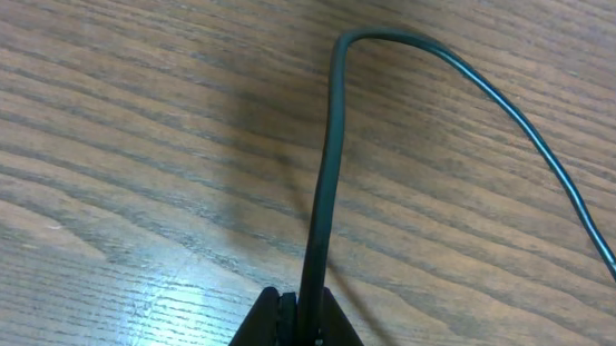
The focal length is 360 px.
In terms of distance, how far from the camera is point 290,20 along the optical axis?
16.2cm

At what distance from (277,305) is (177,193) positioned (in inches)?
3.52

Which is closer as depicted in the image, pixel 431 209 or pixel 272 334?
pixel 272 334

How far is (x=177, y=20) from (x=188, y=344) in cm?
14.2

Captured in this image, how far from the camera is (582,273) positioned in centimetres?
18.0

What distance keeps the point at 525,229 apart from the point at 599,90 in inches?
3.08

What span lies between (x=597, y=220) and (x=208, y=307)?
19.2 centimetres

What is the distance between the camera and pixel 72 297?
150mm

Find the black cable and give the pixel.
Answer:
[323, 180]

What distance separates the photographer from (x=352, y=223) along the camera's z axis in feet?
0.54

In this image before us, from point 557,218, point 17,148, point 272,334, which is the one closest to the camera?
point 272,334

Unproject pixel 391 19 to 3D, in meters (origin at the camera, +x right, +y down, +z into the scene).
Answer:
(0.038, -0.070, 0.167)

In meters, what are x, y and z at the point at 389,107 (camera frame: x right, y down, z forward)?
(0.037, -0.030, 0.167)

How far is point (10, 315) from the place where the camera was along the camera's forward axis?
0.15 m

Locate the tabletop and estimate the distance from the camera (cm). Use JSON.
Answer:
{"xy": [105, 112], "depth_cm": 15.2}

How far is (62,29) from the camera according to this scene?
0.490 feet

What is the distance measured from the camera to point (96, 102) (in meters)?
0.15

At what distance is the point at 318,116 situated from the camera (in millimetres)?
163
